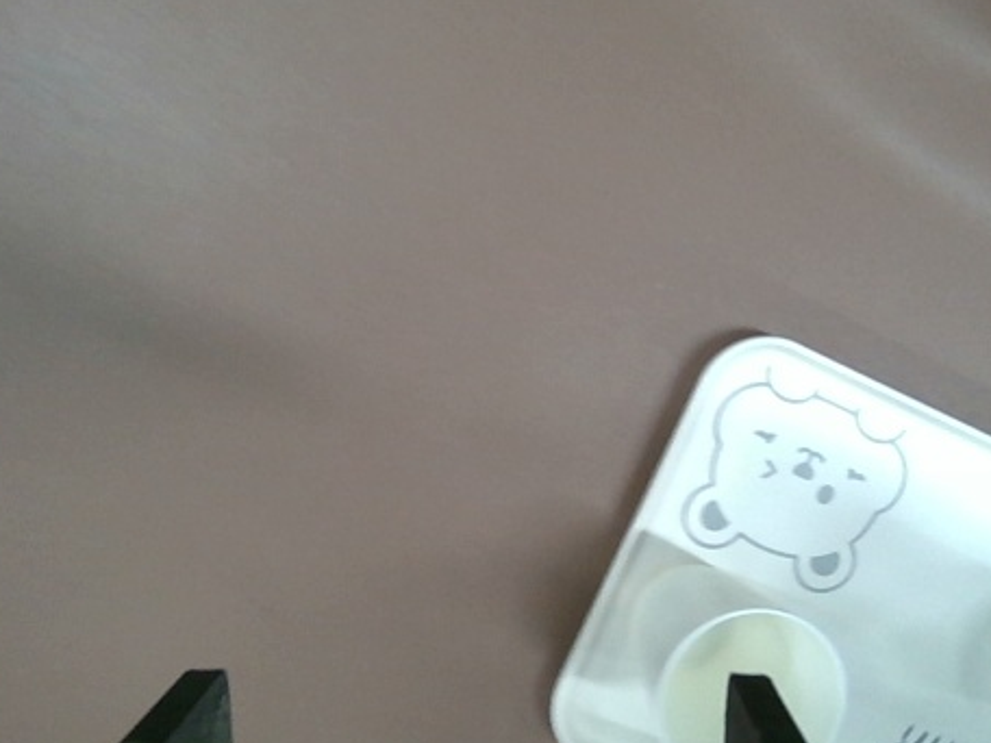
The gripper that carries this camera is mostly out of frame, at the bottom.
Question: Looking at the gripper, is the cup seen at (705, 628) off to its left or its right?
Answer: Going by the photo, right.

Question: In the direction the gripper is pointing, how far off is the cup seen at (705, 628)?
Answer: Close to 0.145 meters.

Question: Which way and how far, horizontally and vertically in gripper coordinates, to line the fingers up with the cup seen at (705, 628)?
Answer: Move 0.075 meters right and 0.035 meters down.

